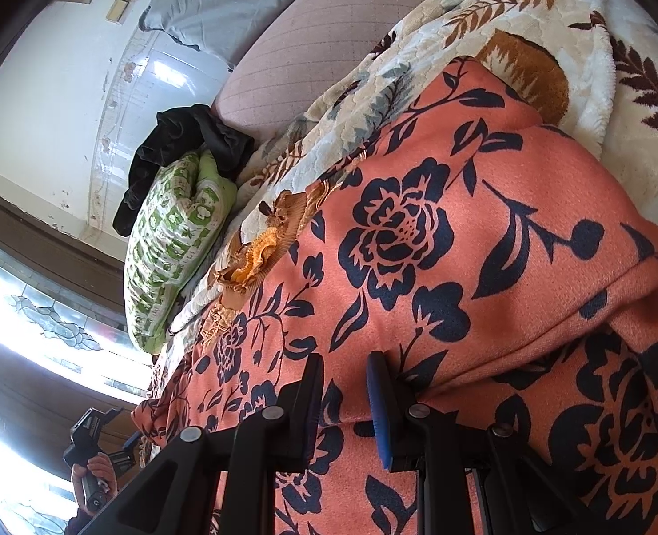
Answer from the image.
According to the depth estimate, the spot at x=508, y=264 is 3.0 in from the camera.
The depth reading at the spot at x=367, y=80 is 11.3 in.
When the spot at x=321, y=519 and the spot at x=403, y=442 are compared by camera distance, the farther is the spot at x=321, y=519.
